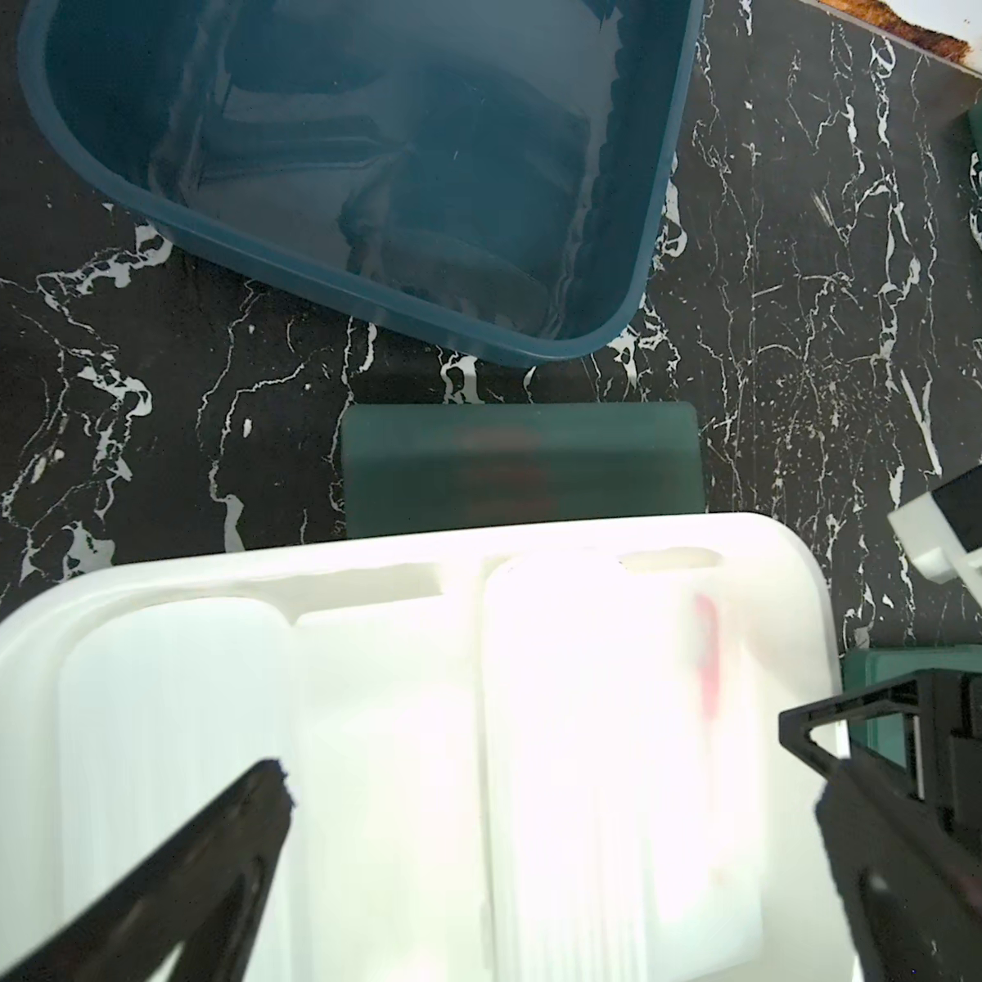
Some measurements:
> lateral delta fingertips to the white storage box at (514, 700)
Give it in inches. Format: JSON Use signs: + is right.
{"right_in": -0.9}
> If you want to line up with the blue bin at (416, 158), is it a left or a right move? Format: JSON
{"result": "left"}
> For the blue bin, give the up-or-down offset from the gripper's boresight in the wrist image. Give it in inches. Format: JSON Count up as positive.
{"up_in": 3.9}
> How much reach is still needed along the approach axis to get level with the white storage box (inches)? Format: JSON
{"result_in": 5.1}
> How far does the blue bin lie from the point of view of this shot (inches)? Format: JSON
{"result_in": 12.1}
